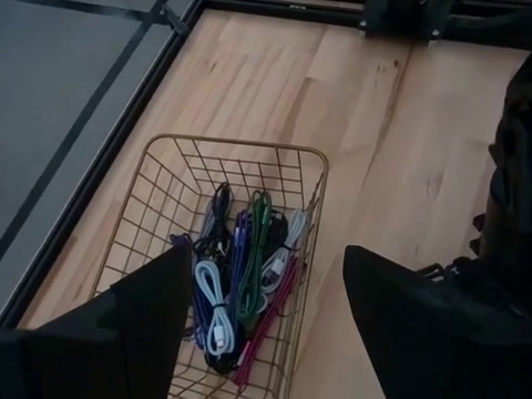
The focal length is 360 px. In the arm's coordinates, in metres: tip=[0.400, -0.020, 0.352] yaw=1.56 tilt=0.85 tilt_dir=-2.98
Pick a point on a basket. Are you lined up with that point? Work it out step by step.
Basket: pixel (187, 164)
Going straight down, the gripper lands at: (308, 358)
Offset right in the picture ≈ -0.150 m
Offset up in the picture ≈ 0.259 m
Picture right, in the arm's axes = (cos(yaw), sin(yaw)) = (cos(1.56), sin(1.56)) = (0.011, 1.000)
Picture up, in the arm's axes = (-sin(yaw), cos(yaw)) = (-1.000, 0.011)
Move = offset right × picture right + offset up × picture up = -0.150 × (0.011, 1.000) + 0.259 × (-1.000, 0.011) = (-0.261, -0.147) m
Goal = tip + move = (0.400, -0.020) + (-0.261, -0.147) = (0.139, -0.167) m
Distance to move = √((-0.261)² + (-0.147)²) = 0.300 m
Lined up (within 0.02 m)? 0.300 ≥ 0.02, so no
